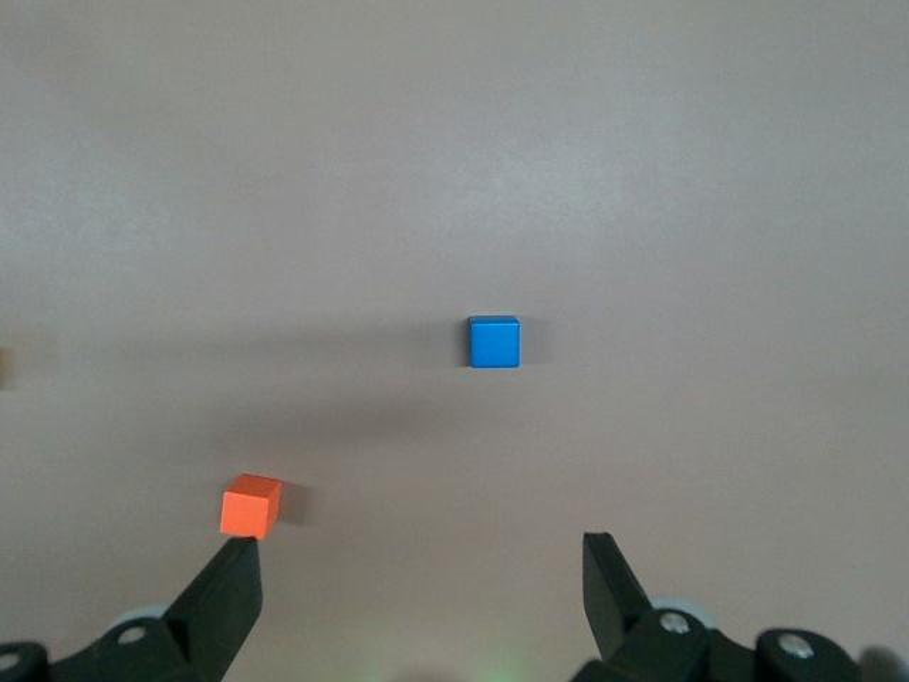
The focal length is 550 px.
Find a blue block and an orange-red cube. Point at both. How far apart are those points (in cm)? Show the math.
Blue block: pixel (493, 333), depth ≈ 56.5 cm
Orange-red cube: pixel (250, 505), depth ≈ 59.7 cm
Offset in the image plane ≈ 32.2 cm
Depth offset = 59.7 − 56.5 = 3.2 cm
Total distance = √(offset in the image plane² + depth offset²) = √(32.2² + 3.2²) = 32.4 cm
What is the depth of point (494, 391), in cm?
62.3
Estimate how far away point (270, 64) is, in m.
0.56
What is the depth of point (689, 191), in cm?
58.6
